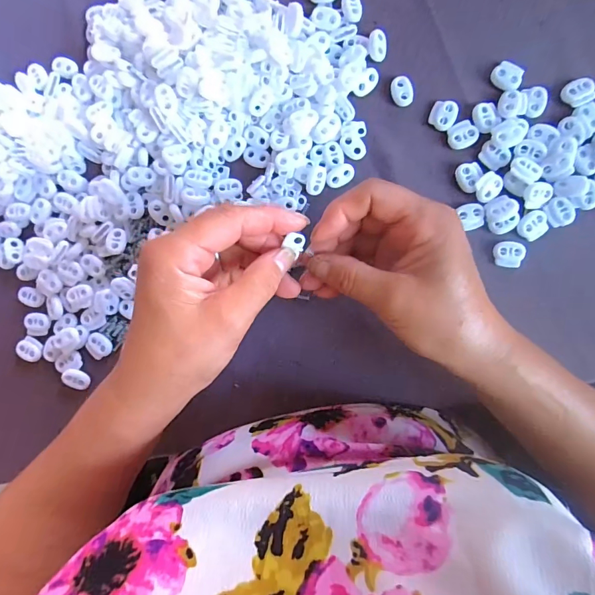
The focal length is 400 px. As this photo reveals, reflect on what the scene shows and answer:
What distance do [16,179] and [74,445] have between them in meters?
0.238

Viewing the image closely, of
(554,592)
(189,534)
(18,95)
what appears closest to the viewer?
(554,592)

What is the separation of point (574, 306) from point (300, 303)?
213 mm

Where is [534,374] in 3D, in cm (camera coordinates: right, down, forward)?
(13.3, 4.3, 22.3)

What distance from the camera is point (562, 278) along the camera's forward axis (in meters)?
0.306

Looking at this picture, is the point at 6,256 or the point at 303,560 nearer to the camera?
the point at 303,560

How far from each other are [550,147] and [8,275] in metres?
0.453

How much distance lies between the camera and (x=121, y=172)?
322 mm

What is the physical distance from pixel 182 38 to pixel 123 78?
5.9 centimetres

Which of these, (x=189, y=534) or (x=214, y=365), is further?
(x=214, y=365)

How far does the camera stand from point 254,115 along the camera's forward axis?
12.28 inches

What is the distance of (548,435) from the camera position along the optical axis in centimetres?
24.5

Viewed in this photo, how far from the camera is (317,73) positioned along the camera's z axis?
30.0cm

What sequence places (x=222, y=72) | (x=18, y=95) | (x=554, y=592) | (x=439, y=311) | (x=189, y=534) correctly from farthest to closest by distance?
(x=18, y=95) → (x=222, y=72) → (x=439, y=311) → (x=189, y=534) → (x=554, y=592)

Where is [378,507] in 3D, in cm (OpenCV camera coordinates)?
(3.6, 9.4, 17.8)

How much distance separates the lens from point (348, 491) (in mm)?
180

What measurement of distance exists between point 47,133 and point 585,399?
432mm

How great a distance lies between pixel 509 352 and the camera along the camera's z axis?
0.221 m

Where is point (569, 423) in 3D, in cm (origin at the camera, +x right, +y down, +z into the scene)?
(15.9, 7.4, 23.1)

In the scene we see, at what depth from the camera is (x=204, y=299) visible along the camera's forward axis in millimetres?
209

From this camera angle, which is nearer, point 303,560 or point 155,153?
point 303,560

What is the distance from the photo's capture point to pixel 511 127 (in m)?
0.296

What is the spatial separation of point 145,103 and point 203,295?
193 mm
